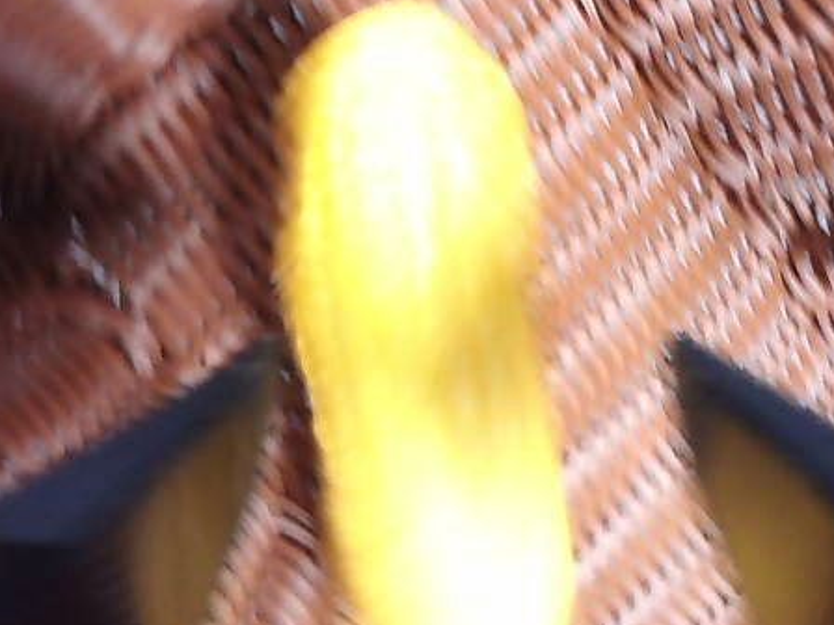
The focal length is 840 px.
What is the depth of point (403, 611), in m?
0.177
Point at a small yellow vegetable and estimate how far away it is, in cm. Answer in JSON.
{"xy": [416, 305], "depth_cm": 17.9}
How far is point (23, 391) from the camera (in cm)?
21.2
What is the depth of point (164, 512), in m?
0.113
